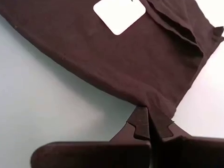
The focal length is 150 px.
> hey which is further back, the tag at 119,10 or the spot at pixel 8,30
The tag at 119,10.
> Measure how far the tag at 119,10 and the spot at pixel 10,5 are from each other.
88 millimetres.
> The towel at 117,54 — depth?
134 millimetres.
